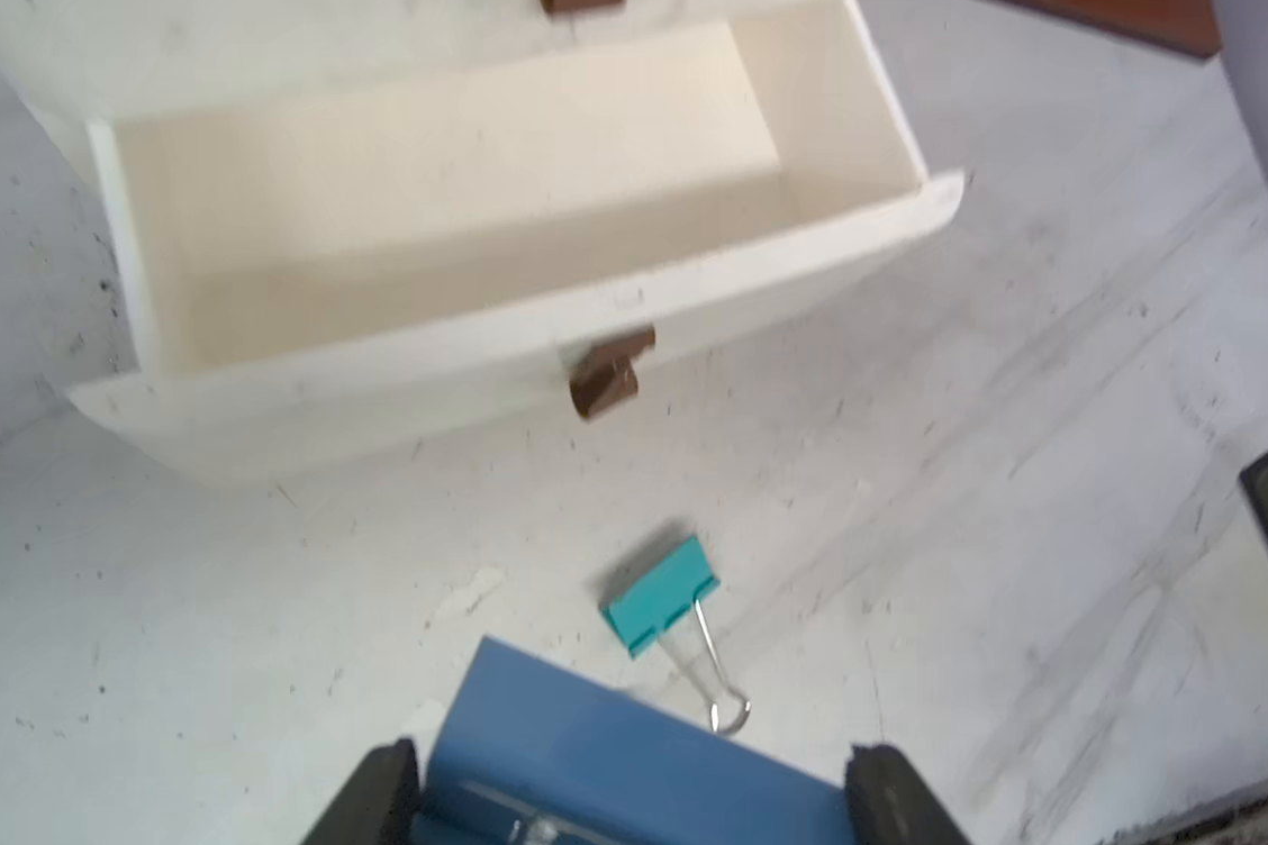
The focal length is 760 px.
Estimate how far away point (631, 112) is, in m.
0.322
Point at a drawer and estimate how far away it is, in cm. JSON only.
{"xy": [382, 252], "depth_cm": 28.7}
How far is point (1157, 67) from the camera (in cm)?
56.1
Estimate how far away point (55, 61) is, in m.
0.162
